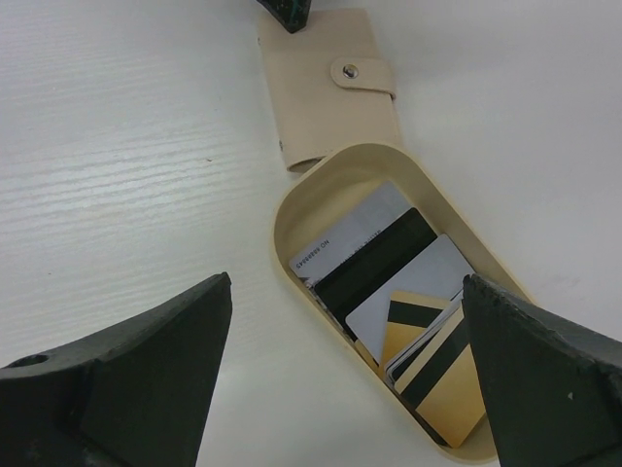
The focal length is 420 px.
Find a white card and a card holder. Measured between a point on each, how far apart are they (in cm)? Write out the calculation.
White card: at (432, 272), depth ≈ 26.0 cm
Card holder: at (329, 80), depth ≈ 26.1 cm
Difference across the image ≈ 13.6 cm
Depth difference = 26.1 - 26.0 = 0.1 cm
Total distance = √(difference across the image² + depth difference²) = √(13.6² + 0.1²) = 13.6 cm
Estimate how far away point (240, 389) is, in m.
0.241
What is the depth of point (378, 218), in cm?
26.6
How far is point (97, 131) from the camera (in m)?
0.242
